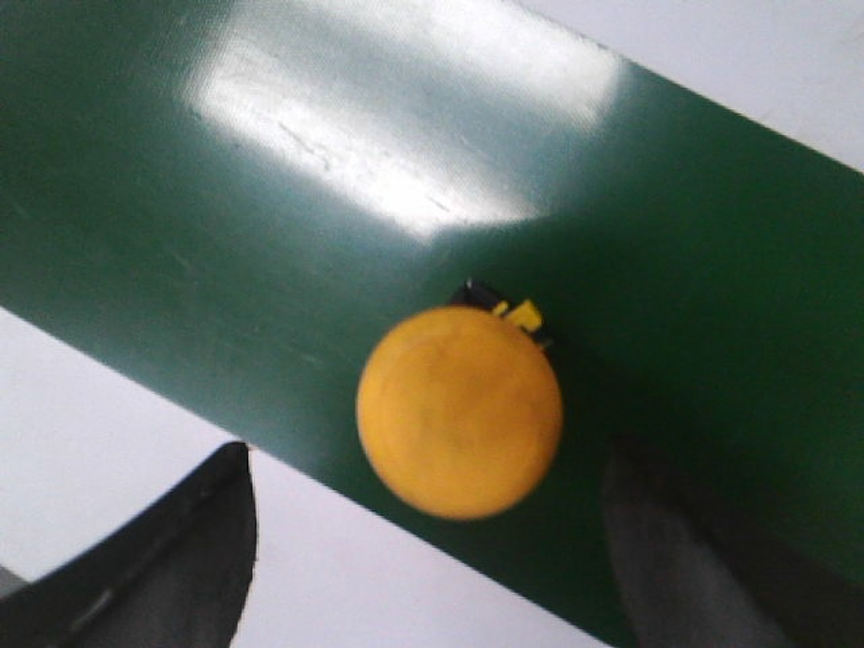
Operator: How far in the gripper's pointing direction does the yellow button @ [461, 415] lie beyond the fingertips? I need it in mm.
Robot: about 11 millimeters
Operator: left/right distance from the fingertips to the yellow button @ [461, 415]
I need it in mm.
Robot: 3 millimeters right
